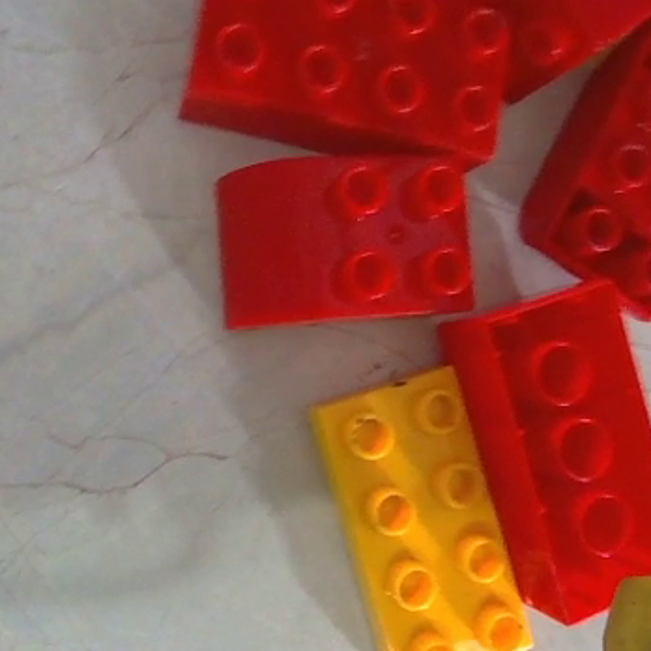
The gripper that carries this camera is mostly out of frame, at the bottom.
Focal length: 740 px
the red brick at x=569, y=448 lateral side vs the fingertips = right
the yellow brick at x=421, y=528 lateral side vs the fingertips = right
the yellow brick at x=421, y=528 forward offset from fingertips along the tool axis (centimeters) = 5.1
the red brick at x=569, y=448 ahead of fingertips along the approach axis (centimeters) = 5.5
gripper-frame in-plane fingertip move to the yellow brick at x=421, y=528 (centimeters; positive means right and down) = [3.6, 2.8]
